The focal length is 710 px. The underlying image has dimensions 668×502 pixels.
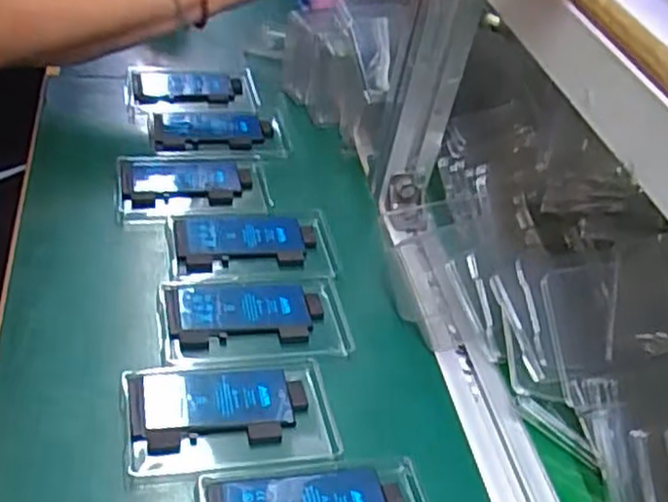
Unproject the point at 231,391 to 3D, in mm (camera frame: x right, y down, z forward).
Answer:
(-64, 88, 435)

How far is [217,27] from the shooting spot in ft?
2.618

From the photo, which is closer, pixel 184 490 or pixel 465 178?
pixel 184 490

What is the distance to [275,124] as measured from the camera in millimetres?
675

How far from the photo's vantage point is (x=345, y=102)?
2.291 ft

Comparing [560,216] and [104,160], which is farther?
[104,160]

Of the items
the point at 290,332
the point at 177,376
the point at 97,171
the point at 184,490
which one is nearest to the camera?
the point at 184,490

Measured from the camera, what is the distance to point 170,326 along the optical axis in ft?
1.547

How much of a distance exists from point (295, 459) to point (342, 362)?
0.087 m

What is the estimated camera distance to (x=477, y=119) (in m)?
0.644

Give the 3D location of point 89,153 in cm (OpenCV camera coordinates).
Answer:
(-23.6, -9.4, 67.2)

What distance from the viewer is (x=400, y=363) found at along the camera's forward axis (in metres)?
0.488

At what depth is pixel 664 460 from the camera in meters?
0.427

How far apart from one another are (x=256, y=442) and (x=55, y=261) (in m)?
0.224

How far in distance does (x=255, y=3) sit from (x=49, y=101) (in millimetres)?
224

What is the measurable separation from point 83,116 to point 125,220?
0.190 metres

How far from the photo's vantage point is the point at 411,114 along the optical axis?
59.9 cm

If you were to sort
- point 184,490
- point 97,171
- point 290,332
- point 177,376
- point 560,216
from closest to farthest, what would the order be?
point 184,490, point 177,376, point 290,332, point 560,216, point 97,171

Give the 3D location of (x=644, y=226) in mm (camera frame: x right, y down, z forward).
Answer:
(197, -14, 491)

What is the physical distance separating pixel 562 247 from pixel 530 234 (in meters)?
0.027

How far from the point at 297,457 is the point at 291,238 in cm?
19.9

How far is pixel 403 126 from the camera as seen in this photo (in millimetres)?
609

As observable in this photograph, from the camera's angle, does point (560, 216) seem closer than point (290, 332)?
No
